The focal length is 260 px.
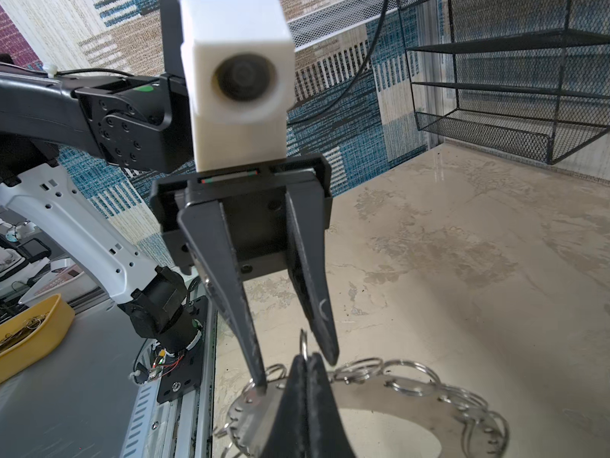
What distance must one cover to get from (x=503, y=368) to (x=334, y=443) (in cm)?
32.7

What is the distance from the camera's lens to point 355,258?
0.504 meters

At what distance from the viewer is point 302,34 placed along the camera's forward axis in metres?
0.566

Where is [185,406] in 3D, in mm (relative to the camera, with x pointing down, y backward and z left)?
(248, -390, 179)

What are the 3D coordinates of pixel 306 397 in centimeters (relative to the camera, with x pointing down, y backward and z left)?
(4.4, -7.3, 0.0)

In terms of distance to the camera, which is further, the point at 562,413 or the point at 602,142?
the point at 602,142

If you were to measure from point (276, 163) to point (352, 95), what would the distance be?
625 mm

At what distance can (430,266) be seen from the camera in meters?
0.425

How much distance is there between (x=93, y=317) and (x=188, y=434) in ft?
1.655

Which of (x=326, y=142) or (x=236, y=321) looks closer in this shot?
(x=236, y=321)

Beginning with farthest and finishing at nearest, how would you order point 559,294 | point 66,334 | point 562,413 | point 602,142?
point 66,334
point 602,142
point 559,294
point 562,413

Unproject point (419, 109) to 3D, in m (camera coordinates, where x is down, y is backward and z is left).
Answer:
(-0.319, -0.727, -0.326)

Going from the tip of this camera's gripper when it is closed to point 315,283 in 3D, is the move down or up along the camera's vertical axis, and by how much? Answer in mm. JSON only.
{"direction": "up", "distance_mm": 26}

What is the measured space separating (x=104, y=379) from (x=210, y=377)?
0.240 metres

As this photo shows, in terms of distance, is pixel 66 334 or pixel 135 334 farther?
pixel 66 334

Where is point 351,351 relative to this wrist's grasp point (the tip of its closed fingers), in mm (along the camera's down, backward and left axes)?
(111, -267, -66)

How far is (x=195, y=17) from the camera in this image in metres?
0.074

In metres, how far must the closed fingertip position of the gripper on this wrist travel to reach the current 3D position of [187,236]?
0.076

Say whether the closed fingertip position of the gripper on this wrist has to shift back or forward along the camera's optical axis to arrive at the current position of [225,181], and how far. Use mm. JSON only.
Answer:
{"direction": "forward", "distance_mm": 48}

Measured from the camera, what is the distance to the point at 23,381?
569 mm

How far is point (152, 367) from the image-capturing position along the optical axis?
1.518 ft

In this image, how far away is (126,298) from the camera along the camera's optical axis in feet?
1.245

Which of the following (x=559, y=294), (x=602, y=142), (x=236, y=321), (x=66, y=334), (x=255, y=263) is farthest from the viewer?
(x=66, y=334)

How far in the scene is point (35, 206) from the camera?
1.029 ft

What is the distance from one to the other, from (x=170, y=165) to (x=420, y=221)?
1.523 feet

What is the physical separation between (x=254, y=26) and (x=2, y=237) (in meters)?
1.455

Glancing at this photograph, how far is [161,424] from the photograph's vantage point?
379 mm
